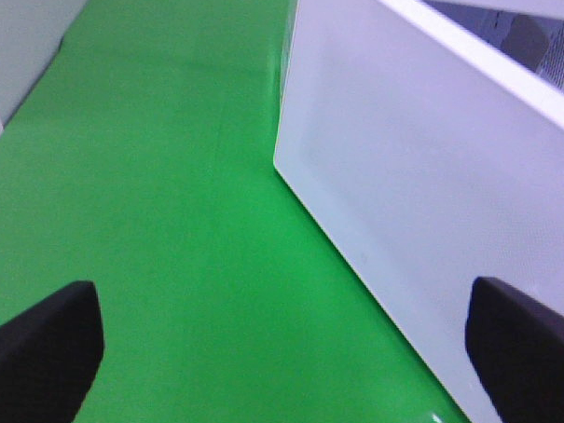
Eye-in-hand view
In this photo, of the spot at pixel [216, 191] and the spot at pixel [334, 140], the one closer to the camera is the spot at pixel [334, 140].
Of the spot at pixel [240, 302] and the spot at pixel [490, 274], the camera is closer to the spot at pixel [490, 274].
In camera coordinates, the spot at pixel [360, 74] has a depth of 37 cm.
The distance between the lens and the spot at pixel [36, 135] is 56 cm.
The segment joining the spot at pixel [36, 135] and the spot at pixel [360, 74] has a length of 41 cm.
From where the picture was taken, the spot at pixel [385, 324] is about 43 cm away.
The spot at pixel [385, 324] and the spot at pixel [240, 302] sit about 14 cm from each other.
